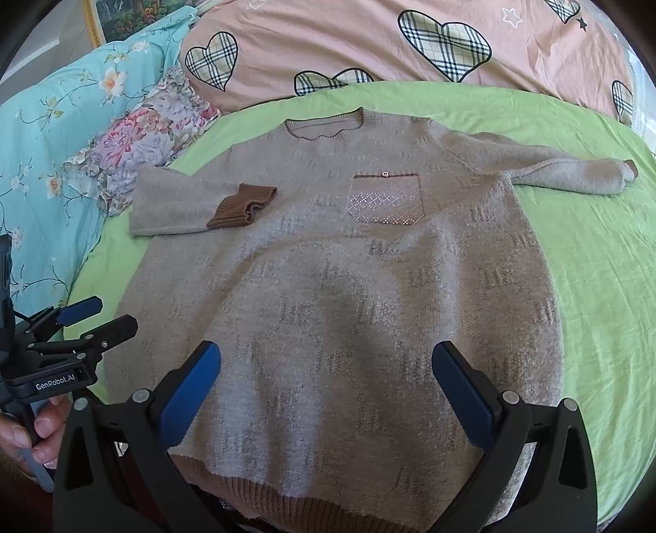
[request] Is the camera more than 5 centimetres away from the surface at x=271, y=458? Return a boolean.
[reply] true
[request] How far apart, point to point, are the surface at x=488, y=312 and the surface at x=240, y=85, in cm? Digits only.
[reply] 73.8
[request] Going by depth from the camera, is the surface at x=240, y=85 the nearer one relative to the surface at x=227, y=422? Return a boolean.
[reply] false
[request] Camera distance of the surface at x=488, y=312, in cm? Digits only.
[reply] 14.0
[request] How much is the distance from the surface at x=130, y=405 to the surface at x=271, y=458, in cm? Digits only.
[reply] 11.6
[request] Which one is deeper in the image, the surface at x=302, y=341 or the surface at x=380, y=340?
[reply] surface at x=302, y=341
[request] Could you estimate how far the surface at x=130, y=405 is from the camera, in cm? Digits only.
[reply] 5.4
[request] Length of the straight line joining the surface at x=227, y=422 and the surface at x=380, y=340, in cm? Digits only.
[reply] 12.2
